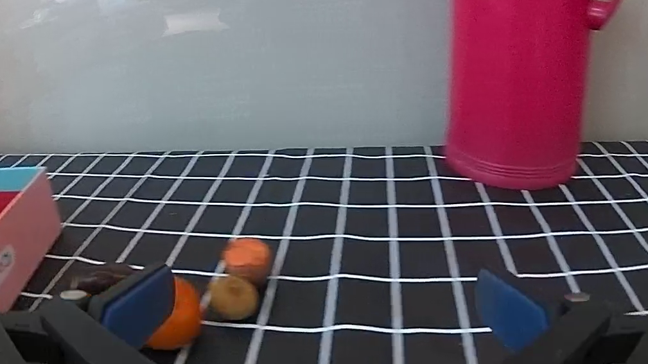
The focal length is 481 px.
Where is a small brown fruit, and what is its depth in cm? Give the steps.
Pixel: (235, 298)
Endpoints: (209, 298), (260, 298)
Apparent size = 260 - 209 = 51 px
True size ≈ 2.9 cm
Depth = focal length · true size / apparent size = 481 · 2.9 / 51 = 27.4 cm
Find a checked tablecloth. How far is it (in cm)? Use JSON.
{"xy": [402, 221], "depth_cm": 35.9}
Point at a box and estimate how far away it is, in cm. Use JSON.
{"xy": [17, 227], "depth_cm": 28.2}
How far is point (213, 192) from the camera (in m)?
0.414
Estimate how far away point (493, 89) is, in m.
0.382
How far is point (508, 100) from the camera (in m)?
0.377
